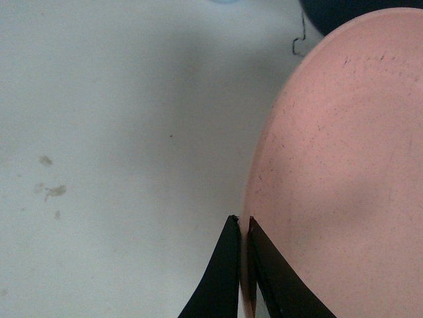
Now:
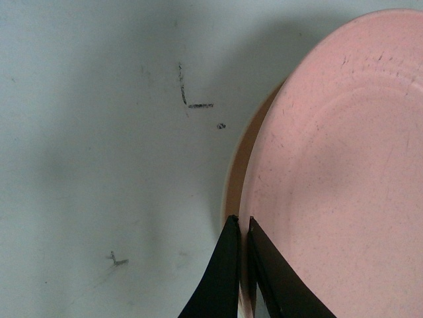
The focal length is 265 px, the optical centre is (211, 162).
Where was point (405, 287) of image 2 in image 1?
out of view
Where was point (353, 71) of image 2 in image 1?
moved
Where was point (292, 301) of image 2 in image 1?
on the gripper
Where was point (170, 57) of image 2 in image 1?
out of view
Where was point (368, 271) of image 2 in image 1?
out of view
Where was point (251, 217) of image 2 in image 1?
on the gripper
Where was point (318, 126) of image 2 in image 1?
moved
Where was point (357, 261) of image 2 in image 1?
out of view
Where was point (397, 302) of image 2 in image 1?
out of view
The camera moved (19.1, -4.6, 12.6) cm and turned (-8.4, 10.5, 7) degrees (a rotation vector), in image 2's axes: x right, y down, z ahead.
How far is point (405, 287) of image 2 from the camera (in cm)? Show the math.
In image 1: out of view, so can't triangulate
Estimated depth ≈ 15.4 cm
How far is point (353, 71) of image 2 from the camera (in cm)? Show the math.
In image 1: it moved, so can't triangulate
Estimated depth ≈ 14.4 cm
